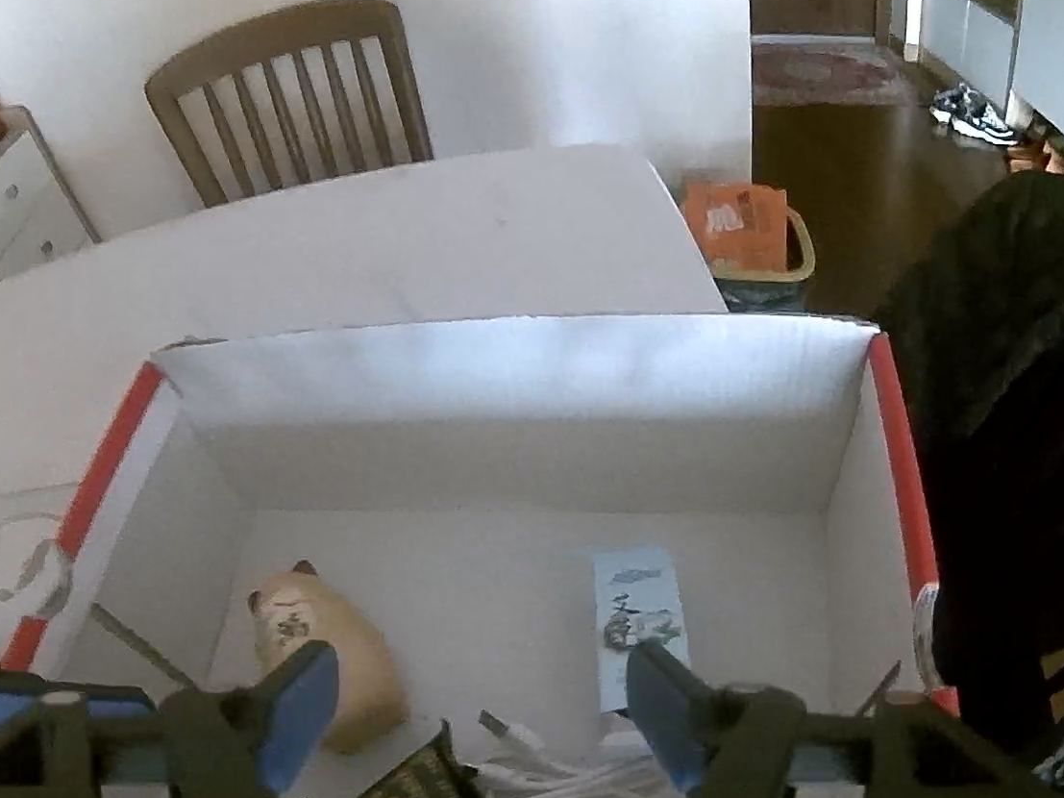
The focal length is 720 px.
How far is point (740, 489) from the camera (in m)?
0.282
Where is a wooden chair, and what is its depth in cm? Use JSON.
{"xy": [297, 89], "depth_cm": 105.0}
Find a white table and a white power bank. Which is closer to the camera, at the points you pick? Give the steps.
White table: pixel (406, 236), depth ≈ 47.6 cm
White power bank: pixel (633, 615), depth ≈ 23.7 cm
Depths: 23.7 < 47.6
Closer: white power bank
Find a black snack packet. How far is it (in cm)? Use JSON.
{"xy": [417, 797], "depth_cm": 22.4}
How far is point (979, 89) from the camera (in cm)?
175.6
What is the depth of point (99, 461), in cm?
24.6
